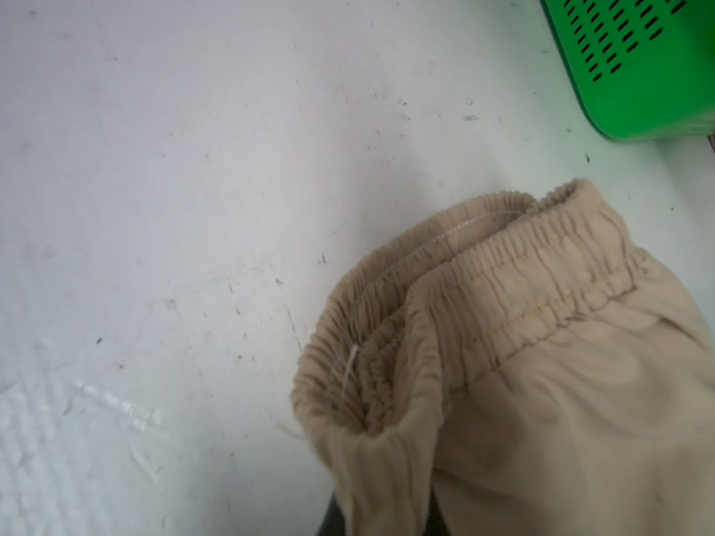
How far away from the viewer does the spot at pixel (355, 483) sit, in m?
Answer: roughly 0.069 m
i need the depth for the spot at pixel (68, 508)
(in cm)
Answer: roughly 8.4 cm
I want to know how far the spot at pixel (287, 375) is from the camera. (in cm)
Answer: roughly 10.7 cm
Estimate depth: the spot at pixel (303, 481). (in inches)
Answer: roughly 4.0 in
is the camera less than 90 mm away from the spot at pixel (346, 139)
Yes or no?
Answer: no
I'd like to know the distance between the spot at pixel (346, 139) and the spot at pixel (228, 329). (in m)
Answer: roughly 0.088 m
